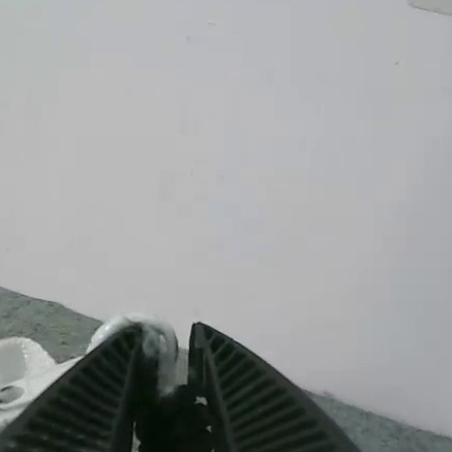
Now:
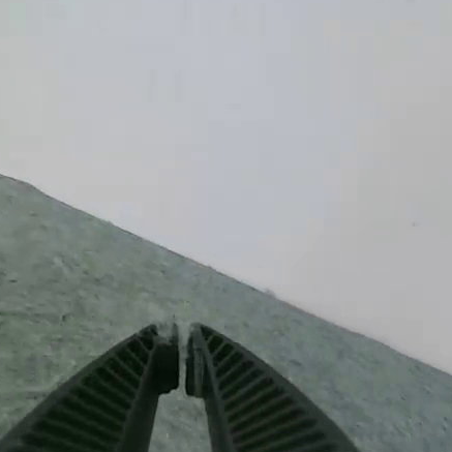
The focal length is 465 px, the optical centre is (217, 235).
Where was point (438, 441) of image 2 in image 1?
out of view
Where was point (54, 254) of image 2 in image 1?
hidden
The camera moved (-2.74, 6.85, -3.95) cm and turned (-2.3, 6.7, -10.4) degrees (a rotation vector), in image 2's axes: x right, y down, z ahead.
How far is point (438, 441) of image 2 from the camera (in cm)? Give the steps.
Match in image 1: out of view, so can't triangulate
Depth ≈ 37.1 cm
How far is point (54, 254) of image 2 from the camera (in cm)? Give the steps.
Match in image 1: hidden, so can't triangulate
Depth ≈ 40.4 cm
